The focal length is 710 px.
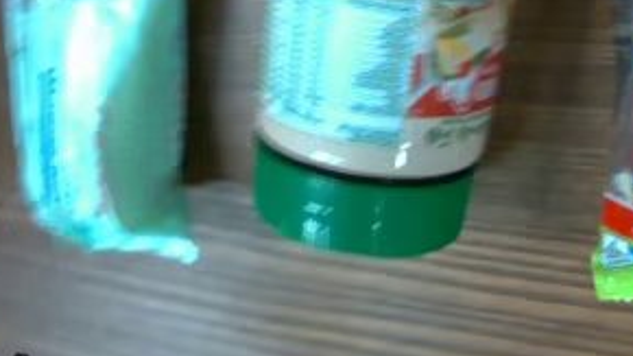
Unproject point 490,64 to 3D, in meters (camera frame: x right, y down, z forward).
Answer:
(0.046, -0.030, 0.182)

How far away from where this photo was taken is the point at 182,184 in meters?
0.289

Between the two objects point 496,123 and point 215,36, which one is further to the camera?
point 215,36

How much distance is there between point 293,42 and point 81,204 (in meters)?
0.115

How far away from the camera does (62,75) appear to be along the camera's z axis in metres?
0.249

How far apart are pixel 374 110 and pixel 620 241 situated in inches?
3.26

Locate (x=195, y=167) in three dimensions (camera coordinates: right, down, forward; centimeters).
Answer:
(-4.7, -0.5, 28.5)

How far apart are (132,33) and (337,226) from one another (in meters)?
0.101

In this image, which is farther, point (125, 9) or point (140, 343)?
point (140, 343)

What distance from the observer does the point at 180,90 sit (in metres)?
0.264

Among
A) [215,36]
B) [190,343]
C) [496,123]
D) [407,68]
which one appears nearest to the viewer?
[407,68]

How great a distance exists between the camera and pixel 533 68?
8.63 inches

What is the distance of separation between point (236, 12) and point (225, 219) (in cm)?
8.2

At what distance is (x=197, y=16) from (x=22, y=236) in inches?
5.70

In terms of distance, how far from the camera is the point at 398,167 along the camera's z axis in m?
0.181

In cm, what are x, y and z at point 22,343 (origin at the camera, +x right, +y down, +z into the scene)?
(-14.1, 8.0, 36.1)

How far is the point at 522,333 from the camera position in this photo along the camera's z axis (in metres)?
0.251

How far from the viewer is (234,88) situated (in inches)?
10.47

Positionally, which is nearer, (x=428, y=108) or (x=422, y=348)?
(x=428, y=108)

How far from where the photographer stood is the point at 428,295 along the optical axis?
26.1cm

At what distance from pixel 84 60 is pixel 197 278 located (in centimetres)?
10.5

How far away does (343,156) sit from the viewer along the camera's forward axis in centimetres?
18.2

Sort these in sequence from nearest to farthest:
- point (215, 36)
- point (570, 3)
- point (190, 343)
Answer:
point (570, 3) → point (215, 36) → point (190, 343)
